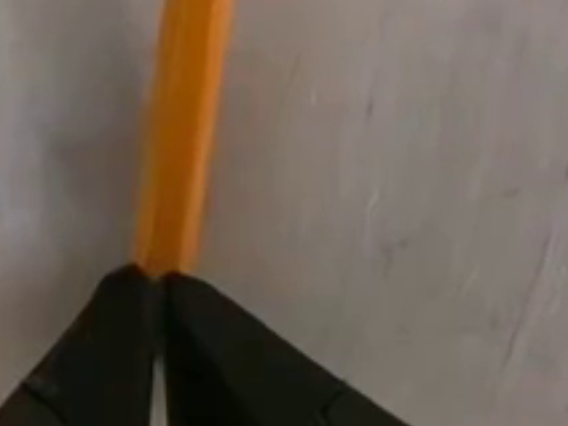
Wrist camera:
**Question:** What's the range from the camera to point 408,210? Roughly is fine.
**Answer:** 10 centimetres

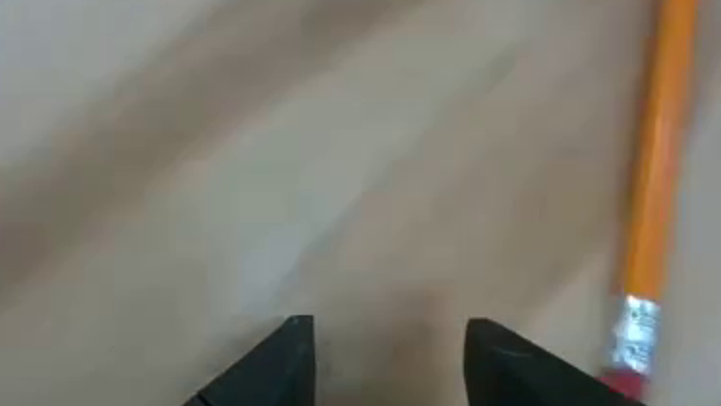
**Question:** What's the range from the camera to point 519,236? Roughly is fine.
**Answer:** 12 centimetres

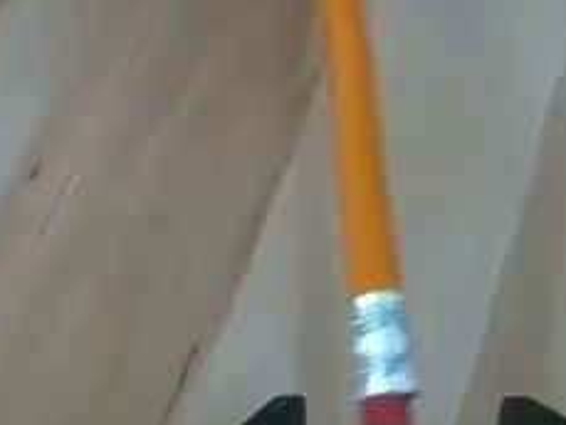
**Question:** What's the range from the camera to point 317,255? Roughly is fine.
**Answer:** 14 centimetres

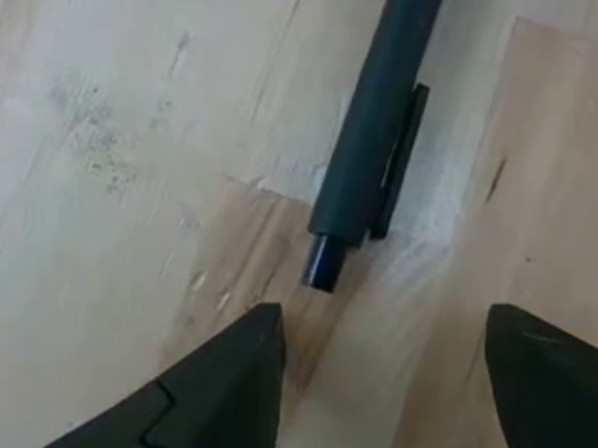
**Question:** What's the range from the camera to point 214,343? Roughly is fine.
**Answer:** 9 centimetres

